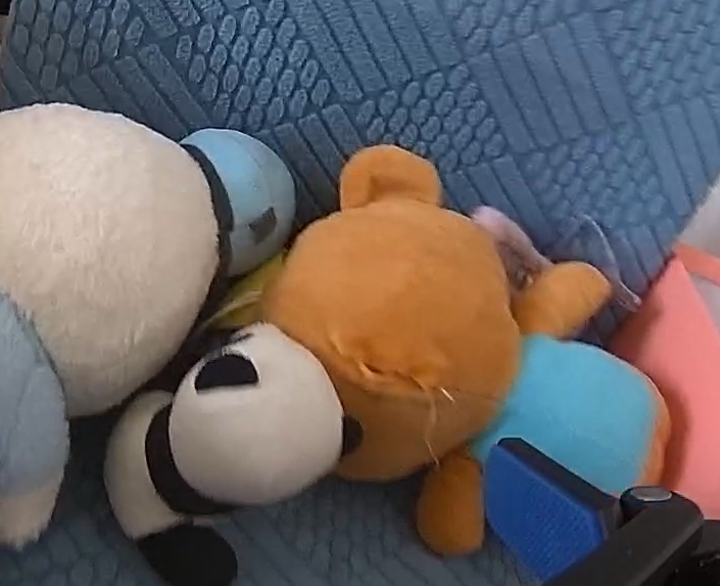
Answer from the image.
Of the two, the surface at (607, 339) and the surface at (390, 108), which one is farther back?
The surface at (607, 339)
For the log: distance between the surface at (390, 108) and the surface at (217, 233)? Round it.
About 11 cm
Which of the surface at (573, 391) or the surface at (633, 325) is the shorter distance from the camera?
The surface at (573, 391)
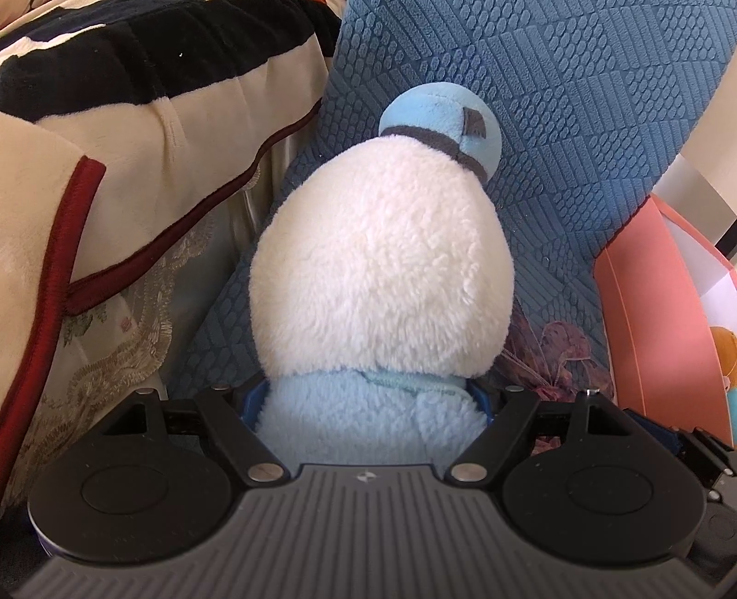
Of the two, the surface at (402, 499) and the surface at (524, 295), which one is farther back?
The surface at (524, 295)
For the log: distance between the surface at (244, 223) and the surface at (585, 330)? Round it.
About 35 cm
Which of the surface at (359, 401) or the surface at (533, 142) is the shorter distance from the camera?
The surface at (359, 401)
